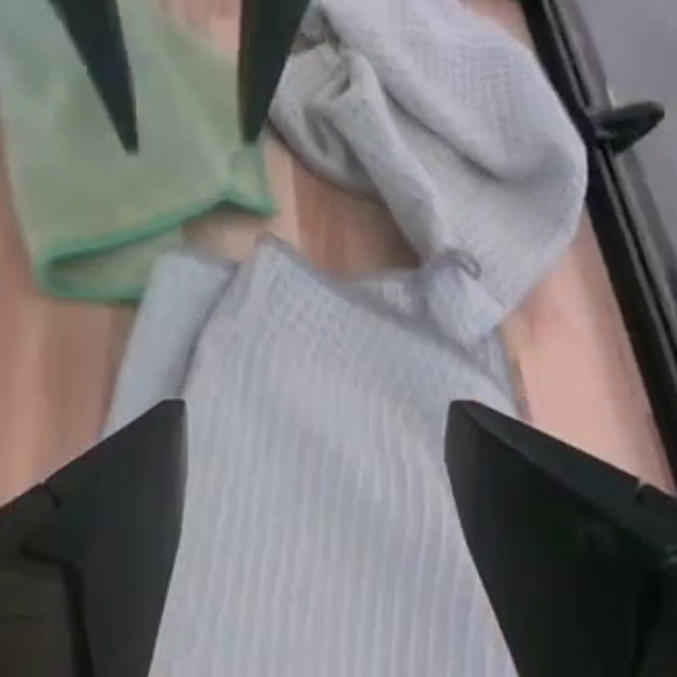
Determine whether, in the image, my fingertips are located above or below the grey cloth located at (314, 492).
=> Above.
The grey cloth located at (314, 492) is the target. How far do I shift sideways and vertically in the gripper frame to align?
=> Right: 1.6 centimeters, down: 12.7 centimeters.
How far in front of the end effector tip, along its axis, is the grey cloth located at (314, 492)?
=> Approximately 15.8 centimeters.
